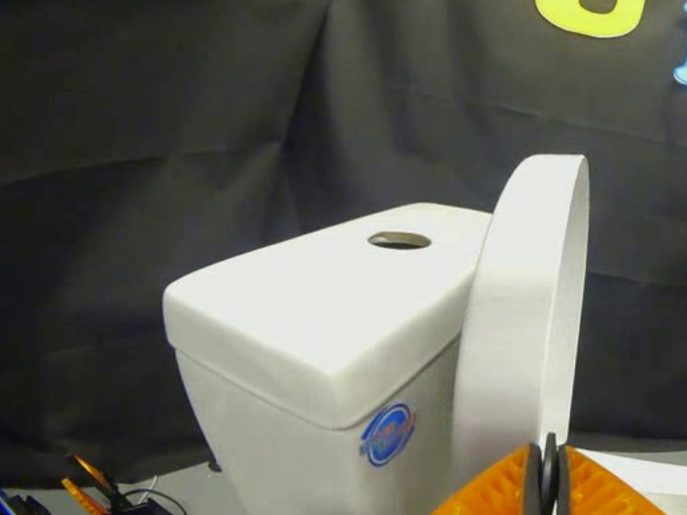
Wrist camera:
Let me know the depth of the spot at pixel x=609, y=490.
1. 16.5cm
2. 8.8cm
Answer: 2.
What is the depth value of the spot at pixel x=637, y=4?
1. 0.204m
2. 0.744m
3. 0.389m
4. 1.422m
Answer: 2.
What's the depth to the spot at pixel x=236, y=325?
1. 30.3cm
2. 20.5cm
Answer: 2.
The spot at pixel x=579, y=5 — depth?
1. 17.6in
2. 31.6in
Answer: 2.
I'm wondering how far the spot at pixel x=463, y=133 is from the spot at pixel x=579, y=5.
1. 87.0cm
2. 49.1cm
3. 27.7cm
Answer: 2.
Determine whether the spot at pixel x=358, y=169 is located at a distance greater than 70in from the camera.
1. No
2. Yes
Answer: 1.
